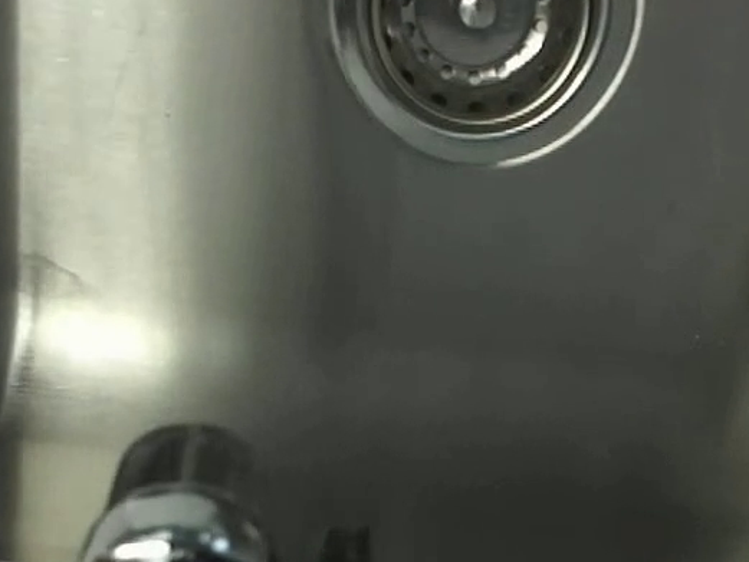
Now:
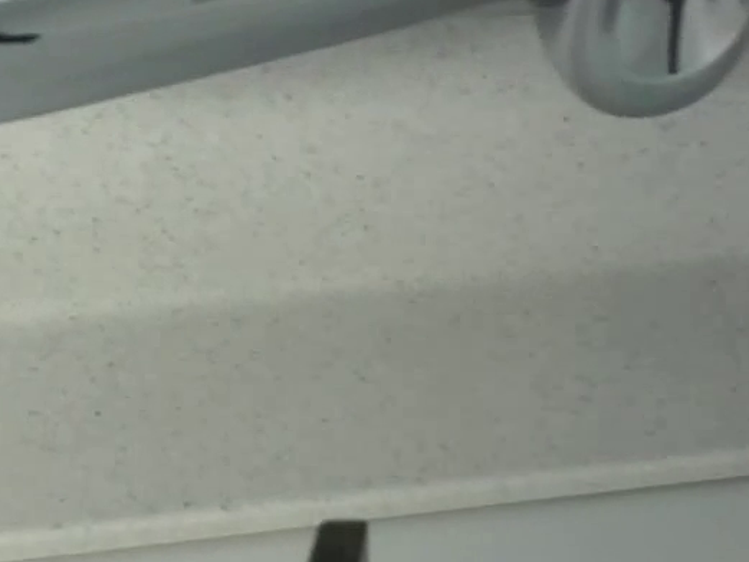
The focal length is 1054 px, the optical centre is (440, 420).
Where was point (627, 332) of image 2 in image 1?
out of view
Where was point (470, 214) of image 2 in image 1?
out of view
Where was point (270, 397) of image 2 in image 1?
out of view
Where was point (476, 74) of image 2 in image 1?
out of view
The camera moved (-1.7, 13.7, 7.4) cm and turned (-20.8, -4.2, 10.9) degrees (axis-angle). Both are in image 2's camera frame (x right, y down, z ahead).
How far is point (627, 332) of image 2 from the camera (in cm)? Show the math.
In image 1: out of view, so can't triangulate
Estimated depth: about 38.3 cm
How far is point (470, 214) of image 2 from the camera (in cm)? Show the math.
In image 1: out of view, so can't triangulate
Estimated depth: about 38.2 cm
